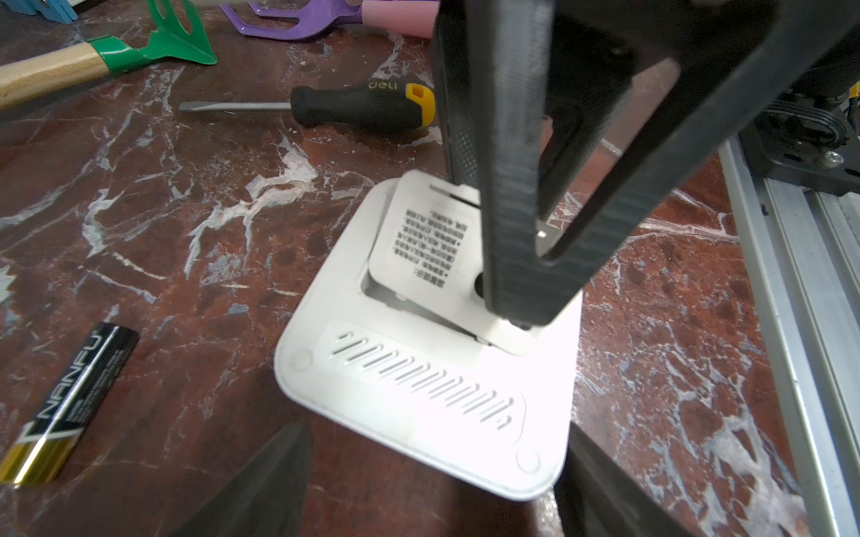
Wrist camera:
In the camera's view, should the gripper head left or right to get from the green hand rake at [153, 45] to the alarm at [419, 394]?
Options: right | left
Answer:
right
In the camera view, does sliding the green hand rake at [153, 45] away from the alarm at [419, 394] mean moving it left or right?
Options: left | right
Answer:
left
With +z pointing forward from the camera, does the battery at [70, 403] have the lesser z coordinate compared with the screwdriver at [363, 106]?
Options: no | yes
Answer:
yes
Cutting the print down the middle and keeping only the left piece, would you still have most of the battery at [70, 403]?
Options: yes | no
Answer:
yes
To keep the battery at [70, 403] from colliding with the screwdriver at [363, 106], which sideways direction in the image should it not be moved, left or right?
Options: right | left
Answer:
right
